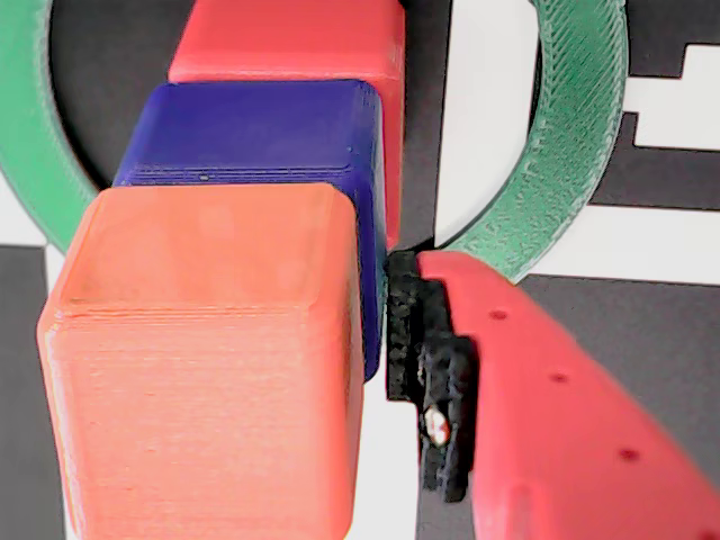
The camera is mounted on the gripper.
(1) Let me know the depth of the spot at (221,439).
A. 10 centimeters
B. 20 centimeters
Solution: A
(2) Need depth of the blue cube seen at (258,140) from the camera.
A. 8 centimeters
B. 13 centimeters
C. 19 centimeters
Solution: B
(3) Tell me the distance between the camera and the spot at (272,312).
A. 14 centimeters
B. 10 centimeters
C. 7 centimeters
Solution: B
(4) How far do you reckon the blue cube seen at (258,140) is from the spot at (164,34)?
A. 2 centimeters
B. 3 centimeters
C. 1 centimeter
D. 7 centimeters
Solution: D
(5) How far into the scene is the spot at (262,335), counting from the camera?
A. 10 centimeters
B. 3 centimeters
C. 5 centimeters
D. 19 centimeters
Solution: A
